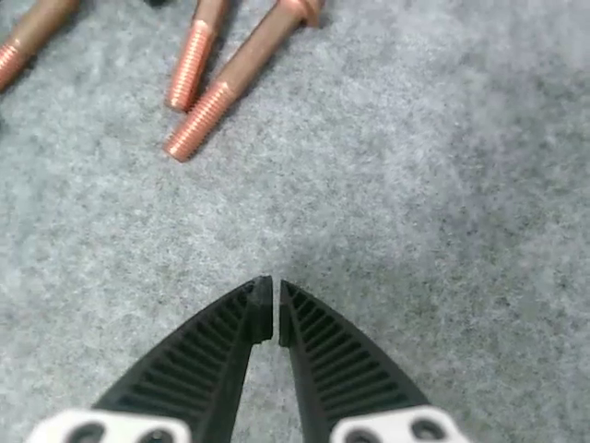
> Can you tell me whether the surface at (118,26) or the surface at (343,376) is closer to the camera?
surface at (343,376)
> Let me check the distance from the surface at (121,205) to the surface at (343,376). (Unit: centimetres)
9.8
> Say the depth of the surface at (413,231). (Unit: centimetres)
14.1
> Checking: how far is the surface at (269,101) from the surface at (453,151)? (Unit: centimetres)
6.6
